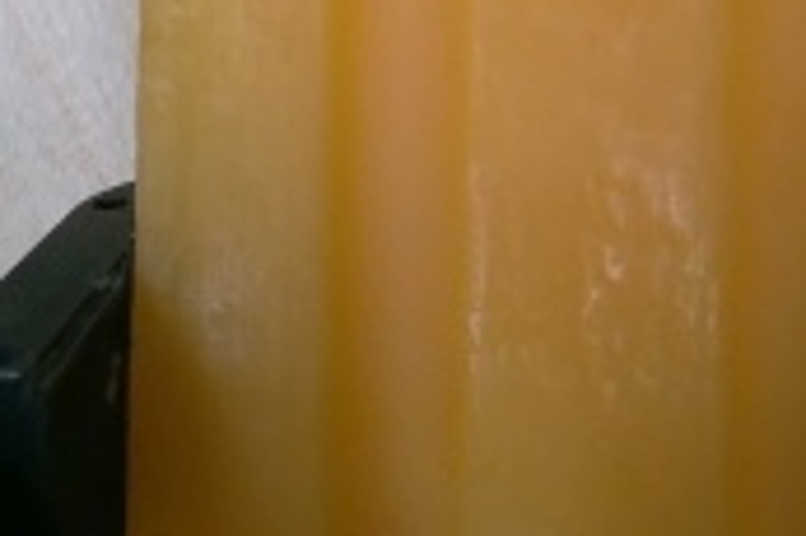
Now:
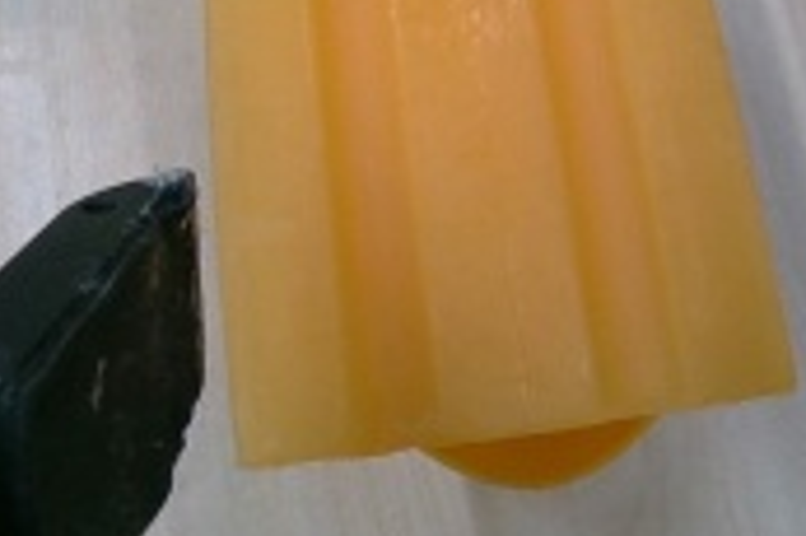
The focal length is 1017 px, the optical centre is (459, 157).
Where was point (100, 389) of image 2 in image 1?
on the gripper
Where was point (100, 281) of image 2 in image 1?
on the gripper
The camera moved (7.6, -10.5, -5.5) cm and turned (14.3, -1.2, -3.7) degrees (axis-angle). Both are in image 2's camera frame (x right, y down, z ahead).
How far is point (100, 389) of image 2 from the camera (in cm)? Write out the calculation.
In image 1: it moves with the camera, so can't triangulate
Estimated depth ~ 7.4 cm
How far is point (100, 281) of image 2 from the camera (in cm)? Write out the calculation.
In image 1: it moves with the camera, so can't triangulate
Estimated depth ~ 7.5 cm
